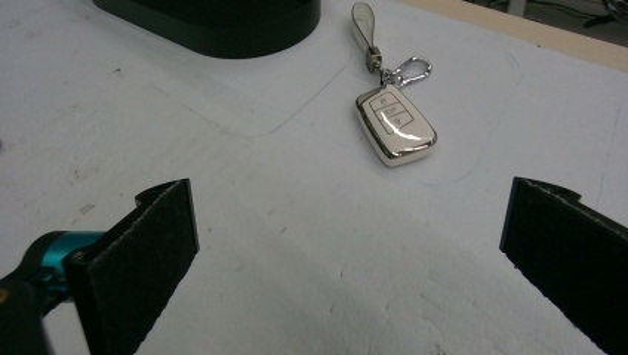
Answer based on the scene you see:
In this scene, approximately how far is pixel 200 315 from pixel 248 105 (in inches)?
6.15

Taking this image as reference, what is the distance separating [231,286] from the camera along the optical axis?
6.80 inches

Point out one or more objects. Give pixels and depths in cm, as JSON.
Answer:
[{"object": "white key fob", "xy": [397, 124], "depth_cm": 21.8}]

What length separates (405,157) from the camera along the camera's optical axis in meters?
0.210

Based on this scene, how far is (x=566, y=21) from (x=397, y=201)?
1854 mm

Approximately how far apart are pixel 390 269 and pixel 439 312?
0.031 m

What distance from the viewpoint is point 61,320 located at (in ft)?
0.539

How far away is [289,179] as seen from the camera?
0.697 ft

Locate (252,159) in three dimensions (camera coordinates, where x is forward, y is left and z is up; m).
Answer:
(0.223, 0.042, 0.012)

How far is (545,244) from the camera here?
79mm

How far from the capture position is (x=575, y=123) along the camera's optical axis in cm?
23.6

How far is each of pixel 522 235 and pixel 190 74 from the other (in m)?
0.274

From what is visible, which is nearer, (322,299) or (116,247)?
(116,247)

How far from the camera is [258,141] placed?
0.232 metres

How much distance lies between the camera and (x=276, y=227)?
0.632 ft

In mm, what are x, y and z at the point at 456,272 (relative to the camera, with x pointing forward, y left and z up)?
(174, -78, -52)

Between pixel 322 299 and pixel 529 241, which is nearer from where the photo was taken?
pixel 529 241

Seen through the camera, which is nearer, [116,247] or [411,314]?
[116,247]
